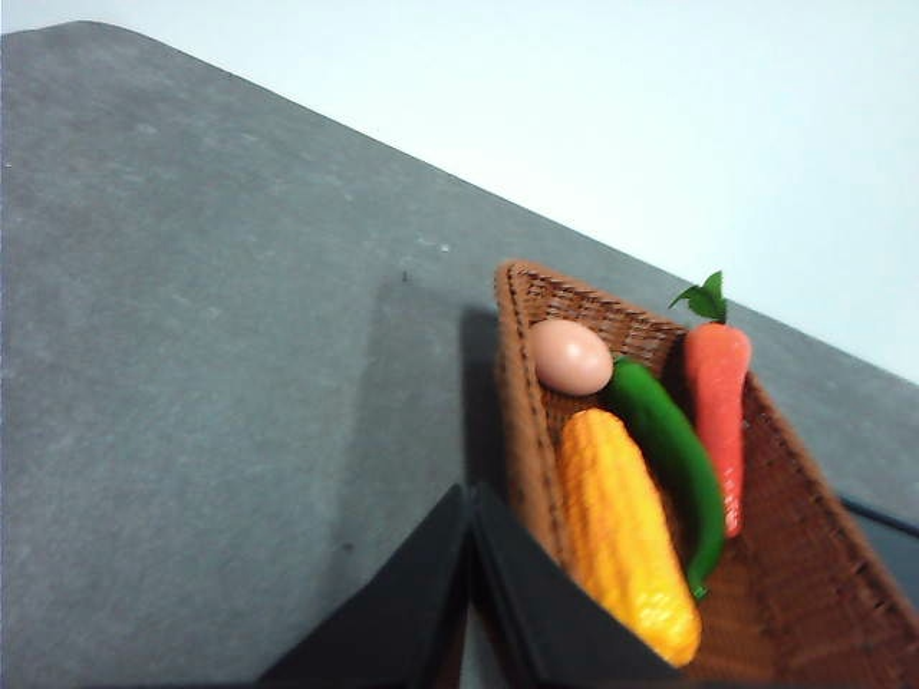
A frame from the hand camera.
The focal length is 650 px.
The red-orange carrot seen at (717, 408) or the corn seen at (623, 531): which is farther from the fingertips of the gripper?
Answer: The red-orange carrot.
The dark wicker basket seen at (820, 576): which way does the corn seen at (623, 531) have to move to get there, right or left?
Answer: Right.
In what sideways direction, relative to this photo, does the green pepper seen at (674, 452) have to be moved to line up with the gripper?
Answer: Left.
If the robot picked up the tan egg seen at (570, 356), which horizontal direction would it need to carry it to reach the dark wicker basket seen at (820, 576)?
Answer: Right.
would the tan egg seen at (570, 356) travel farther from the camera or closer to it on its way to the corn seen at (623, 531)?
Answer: Closer.
